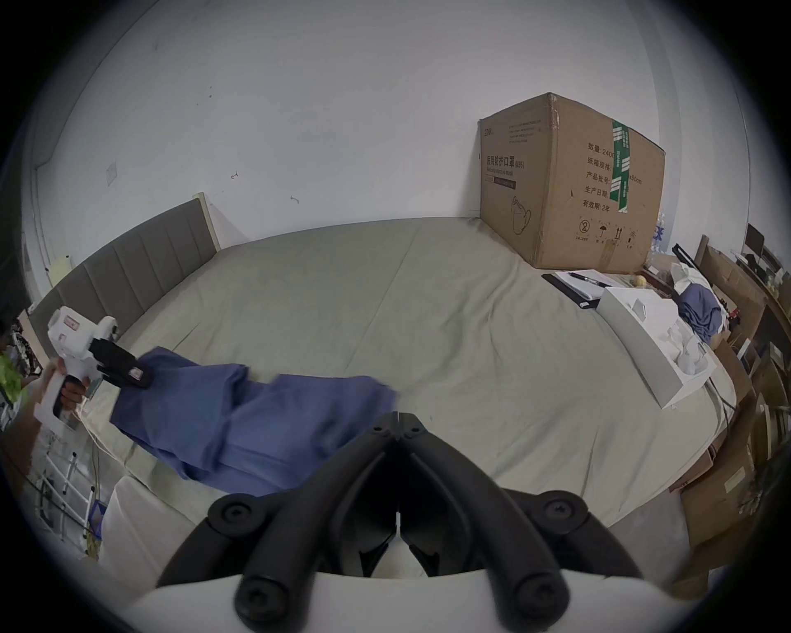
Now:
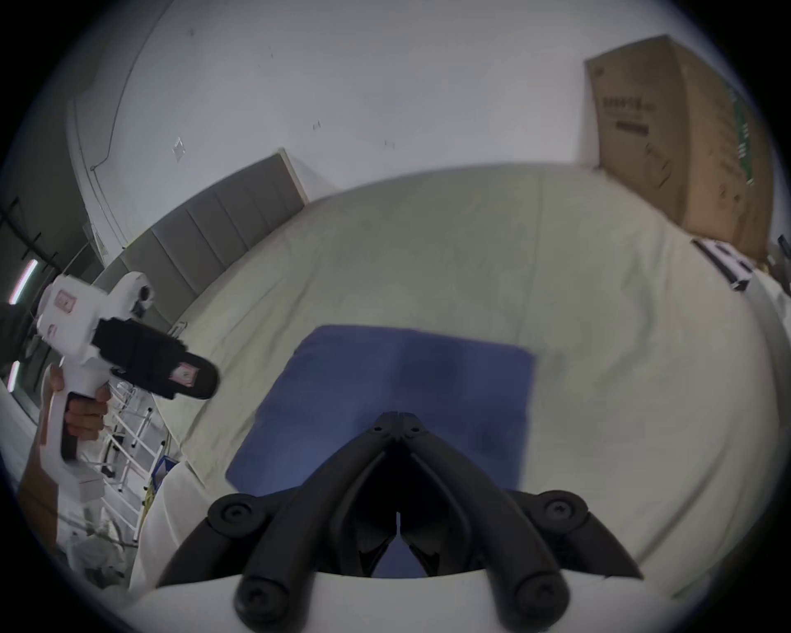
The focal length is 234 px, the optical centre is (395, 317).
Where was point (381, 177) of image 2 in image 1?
[285, 230]
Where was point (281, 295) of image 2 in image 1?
[194, 341]
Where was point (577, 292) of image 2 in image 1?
[400, 334]
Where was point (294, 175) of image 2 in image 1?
[209, 221]
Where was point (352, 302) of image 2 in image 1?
[245, 348]
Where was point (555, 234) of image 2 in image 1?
[400, 289]
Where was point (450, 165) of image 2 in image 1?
[345, 221]
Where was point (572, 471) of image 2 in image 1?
hidden
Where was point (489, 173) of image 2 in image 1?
[373, 231]
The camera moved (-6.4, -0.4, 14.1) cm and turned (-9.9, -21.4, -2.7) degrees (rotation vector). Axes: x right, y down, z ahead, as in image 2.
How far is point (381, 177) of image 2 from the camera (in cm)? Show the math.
In image 1: (285, 230)
Lens distortion: too large to triangulate
Depth by eye ≈ 100.8 cm
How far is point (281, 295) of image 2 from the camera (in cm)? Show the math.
In image 1: (194, 341)
Lens distortion: too large to triangulate
Depth by eye ≈ 41.9 cm
